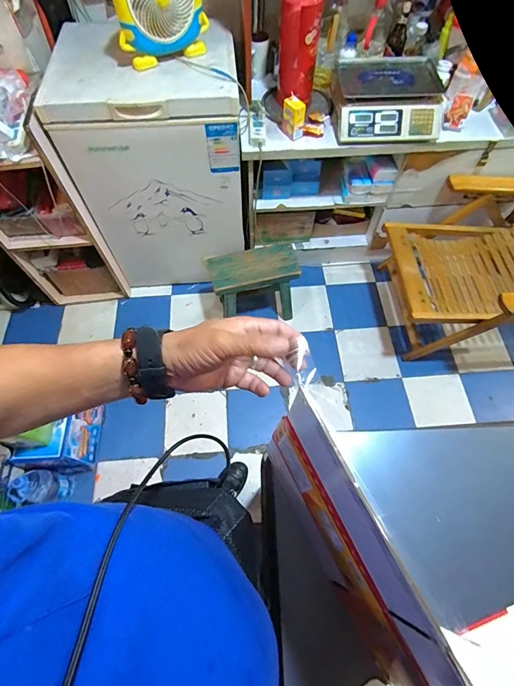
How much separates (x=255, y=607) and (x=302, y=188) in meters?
1.41

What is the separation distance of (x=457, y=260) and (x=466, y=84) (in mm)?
653

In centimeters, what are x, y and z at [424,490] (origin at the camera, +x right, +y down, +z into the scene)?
(28.7, 25.3, 59.3)

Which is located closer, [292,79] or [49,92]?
[49,92]

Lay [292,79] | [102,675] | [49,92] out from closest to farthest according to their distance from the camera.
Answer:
[102,675] → [49,92] → [292,79]

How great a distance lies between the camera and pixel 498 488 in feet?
1.87

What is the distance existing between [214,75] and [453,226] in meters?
1.11

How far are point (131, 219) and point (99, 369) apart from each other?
1.13 meters

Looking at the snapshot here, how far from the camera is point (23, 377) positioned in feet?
0.94

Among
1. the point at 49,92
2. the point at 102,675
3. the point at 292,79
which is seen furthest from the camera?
the point at 292,79

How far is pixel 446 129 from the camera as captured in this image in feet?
3.90

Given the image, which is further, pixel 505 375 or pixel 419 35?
pixel 505 375

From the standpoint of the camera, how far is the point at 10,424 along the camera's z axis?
0.987 feet

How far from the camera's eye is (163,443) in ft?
4.48

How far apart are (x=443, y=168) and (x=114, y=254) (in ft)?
4.27

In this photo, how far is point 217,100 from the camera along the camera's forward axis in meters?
0.97

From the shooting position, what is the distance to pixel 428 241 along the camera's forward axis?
1.53 metres

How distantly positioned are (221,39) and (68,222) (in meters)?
0.78

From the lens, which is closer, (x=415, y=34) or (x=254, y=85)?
(x=415, y=34)

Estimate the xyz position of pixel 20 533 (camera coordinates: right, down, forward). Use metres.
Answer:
(-0.140, 0.112, 0.205)

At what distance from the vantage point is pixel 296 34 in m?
1.06

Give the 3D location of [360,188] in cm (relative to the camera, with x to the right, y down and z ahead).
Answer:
(40.8, -60.7, 136.6)

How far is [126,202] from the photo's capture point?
1211 mm
